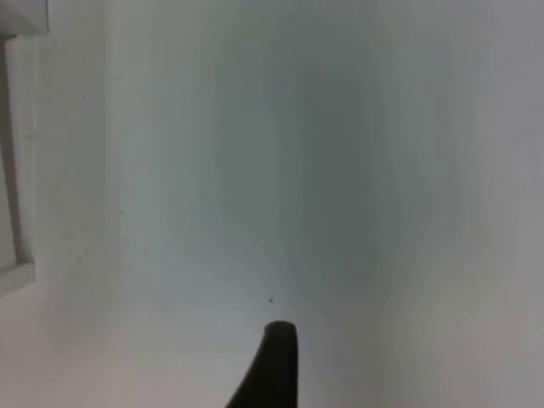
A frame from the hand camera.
the spot at pixel (x=155, y=169) distance from the spot at pixel (x=365, y=377) (meters):
0.167
the spot at pixel (x=155, y=169) range from camera (meters):
0.297
camera range to the spot at pixel (x=95, y=170) (meters):
0.298
distance between the spot at pixel (x=466, y=112) and the spot at pixel (x=95, y=170) (meters):
0.212
